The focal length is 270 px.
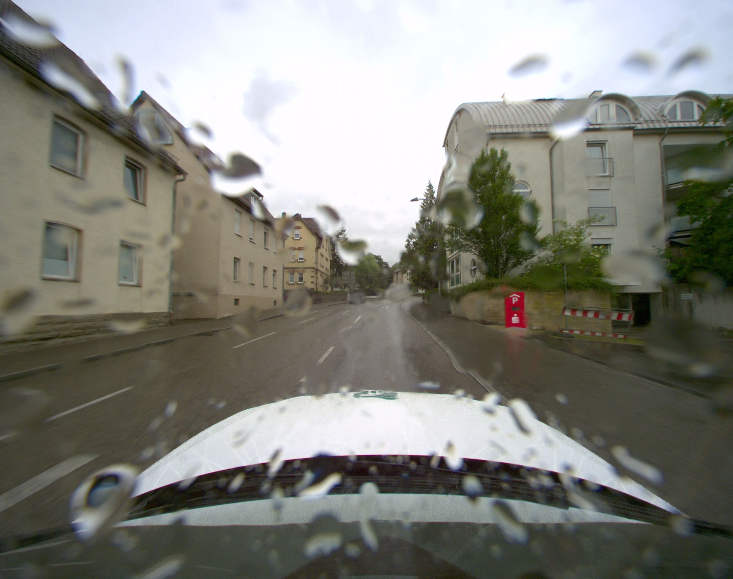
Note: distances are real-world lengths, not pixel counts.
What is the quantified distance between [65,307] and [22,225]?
2.32 m

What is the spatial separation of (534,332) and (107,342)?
44.1ft

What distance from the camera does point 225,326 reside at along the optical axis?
40.7 feet

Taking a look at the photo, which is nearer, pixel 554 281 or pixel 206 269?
pixel 554 281

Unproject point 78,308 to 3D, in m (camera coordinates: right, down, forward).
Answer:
(-8.81, 0.62, 8.23)

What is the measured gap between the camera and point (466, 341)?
7862 mm

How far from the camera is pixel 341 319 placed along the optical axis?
15.0 meters

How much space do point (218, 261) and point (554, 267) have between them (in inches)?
670

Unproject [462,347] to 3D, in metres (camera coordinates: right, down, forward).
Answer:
(2.40, 1.54, 7.25)

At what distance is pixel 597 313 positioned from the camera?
9.34 meters

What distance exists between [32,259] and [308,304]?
2395 cm

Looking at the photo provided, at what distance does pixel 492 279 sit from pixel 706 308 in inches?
444

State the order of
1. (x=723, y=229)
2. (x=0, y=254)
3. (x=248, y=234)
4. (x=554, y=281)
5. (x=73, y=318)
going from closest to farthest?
(x=0, y=254), (x=73, y=318), (x=554, y=281), (x=723, y=229), (x=248, y=234)

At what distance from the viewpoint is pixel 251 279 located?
19.5 m

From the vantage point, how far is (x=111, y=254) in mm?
9262

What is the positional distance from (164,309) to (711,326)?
25.4 m

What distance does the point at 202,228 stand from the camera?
50.7 ft

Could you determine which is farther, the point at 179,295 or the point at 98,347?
the point at 179,295

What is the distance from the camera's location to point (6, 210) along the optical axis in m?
6.65

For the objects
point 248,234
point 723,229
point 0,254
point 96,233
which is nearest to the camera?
point 0,254

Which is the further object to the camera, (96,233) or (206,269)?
(206,269)

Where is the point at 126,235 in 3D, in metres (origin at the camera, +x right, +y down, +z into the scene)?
(-8.75, -1.86, 9.79)

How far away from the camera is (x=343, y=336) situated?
955 cm
